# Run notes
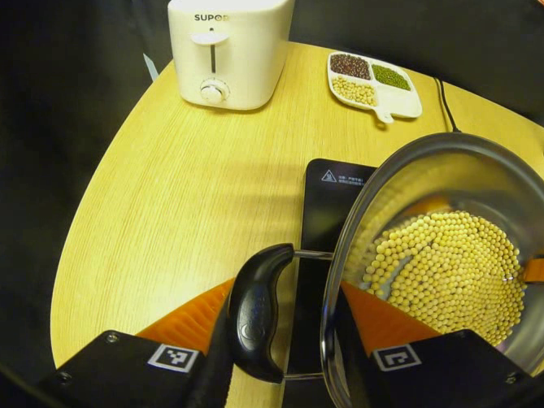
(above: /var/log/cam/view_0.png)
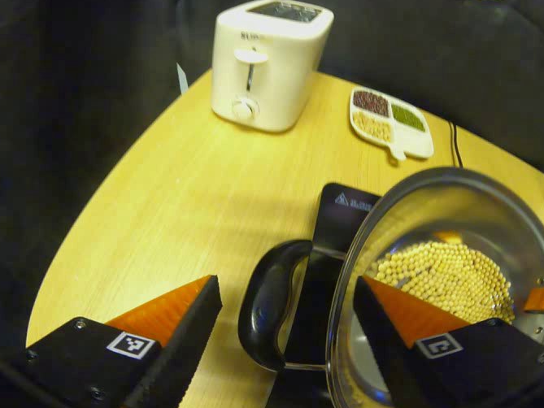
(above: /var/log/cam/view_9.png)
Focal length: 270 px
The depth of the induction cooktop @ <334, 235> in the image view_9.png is 217 mm.
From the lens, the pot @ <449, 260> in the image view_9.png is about 210 mm away.
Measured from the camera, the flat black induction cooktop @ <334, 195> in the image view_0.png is 214 mm away.
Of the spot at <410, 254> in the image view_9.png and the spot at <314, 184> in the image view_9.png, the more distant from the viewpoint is the spot at <314, 184> in the image view_9.png.
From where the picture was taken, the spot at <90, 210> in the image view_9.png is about 223 mm away.
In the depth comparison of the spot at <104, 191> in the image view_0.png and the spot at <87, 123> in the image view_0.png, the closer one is the spot at <104, 191> in the image view_0.png.
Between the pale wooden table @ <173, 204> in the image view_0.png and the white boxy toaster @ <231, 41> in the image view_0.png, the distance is 191 mm.
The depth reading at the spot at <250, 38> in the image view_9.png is 221 mm.
